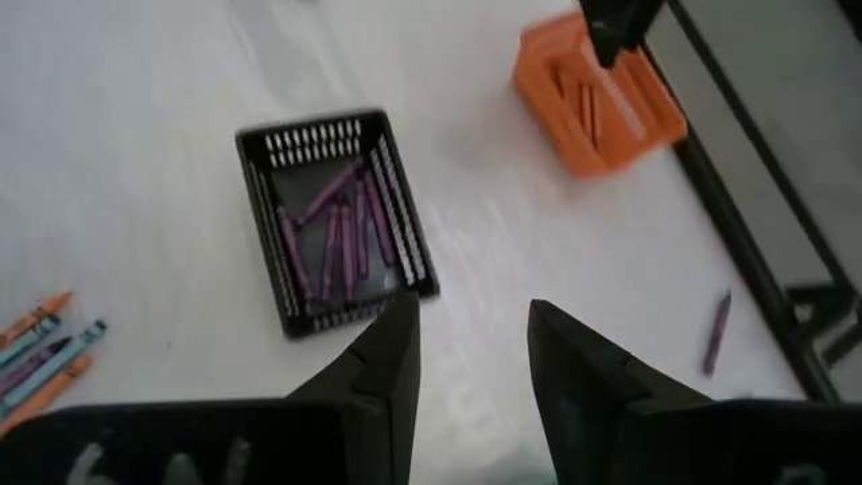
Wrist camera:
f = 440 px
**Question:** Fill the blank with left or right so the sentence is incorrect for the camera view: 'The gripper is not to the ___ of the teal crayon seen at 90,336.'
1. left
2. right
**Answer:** 2.

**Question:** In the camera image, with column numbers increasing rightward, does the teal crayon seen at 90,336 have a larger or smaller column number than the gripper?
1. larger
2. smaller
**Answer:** 2.

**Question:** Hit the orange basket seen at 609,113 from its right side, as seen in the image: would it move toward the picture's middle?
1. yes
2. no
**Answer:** 1.

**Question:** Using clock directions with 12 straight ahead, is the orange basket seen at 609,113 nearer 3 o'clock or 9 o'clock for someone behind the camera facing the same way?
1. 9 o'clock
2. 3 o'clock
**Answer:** 2.

